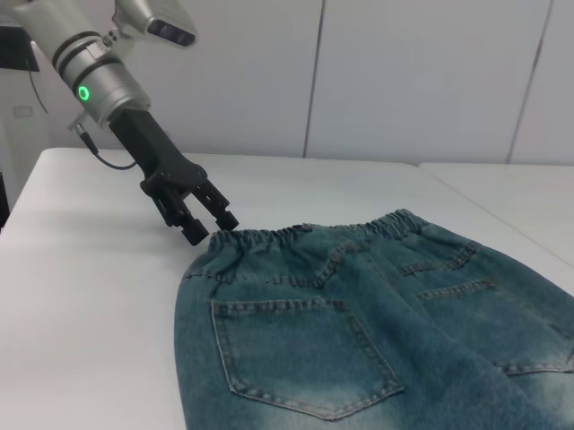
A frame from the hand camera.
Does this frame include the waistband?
Yes.

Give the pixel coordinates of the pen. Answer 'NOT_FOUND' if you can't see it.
NOT_FOUND

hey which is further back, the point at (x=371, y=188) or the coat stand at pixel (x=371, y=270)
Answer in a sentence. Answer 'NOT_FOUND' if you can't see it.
NOT_FOUND

